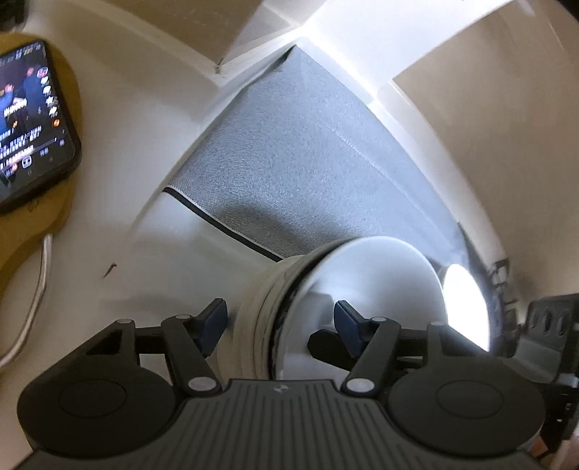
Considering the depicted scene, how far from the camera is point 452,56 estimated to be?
0.34m

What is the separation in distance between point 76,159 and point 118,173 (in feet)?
0.13

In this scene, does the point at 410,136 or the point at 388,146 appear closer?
the point at 388,146

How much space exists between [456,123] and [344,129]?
0.32 m

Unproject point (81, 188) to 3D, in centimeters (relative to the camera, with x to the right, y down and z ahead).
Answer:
(-14.2, -3.7, 14.8)

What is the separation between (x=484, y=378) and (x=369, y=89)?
1.345ft

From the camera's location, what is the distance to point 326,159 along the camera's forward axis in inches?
11.88

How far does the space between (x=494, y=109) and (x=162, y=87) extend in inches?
23.23

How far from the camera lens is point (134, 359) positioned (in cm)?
6.7

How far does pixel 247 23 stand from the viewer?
0.14m

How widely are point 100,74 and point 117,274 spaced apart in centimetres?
19.0

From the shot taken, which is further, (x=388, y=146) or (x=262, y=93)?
(x=388, y=146)

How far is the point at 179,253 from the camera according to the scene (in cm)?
17.7

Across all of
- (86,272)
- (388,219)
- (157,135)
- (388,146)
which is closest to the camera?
(86,272)

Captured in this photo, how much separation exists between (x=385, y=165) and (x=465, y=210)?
38.5cm

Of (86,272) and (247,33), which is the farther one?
(247,33)

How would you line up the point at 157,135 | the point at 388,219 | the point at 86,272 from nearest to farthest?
1. the point at 86,272
2. the point at 157,135
3. the point at 388,219

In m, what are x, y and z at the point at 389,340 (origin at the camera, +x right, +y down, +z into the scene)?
(0.036, 0.034, 0.083)

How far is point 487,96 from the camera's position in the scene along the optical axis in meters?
0.36

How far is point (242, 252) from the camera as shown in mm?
205

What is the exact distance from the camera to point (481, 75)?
337 millimetres

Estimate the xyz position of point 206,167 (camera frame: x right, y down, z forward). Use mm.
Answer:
(-63, -60, 208)

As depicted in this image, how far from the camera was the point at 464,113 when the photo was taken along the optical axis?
16.59 inches
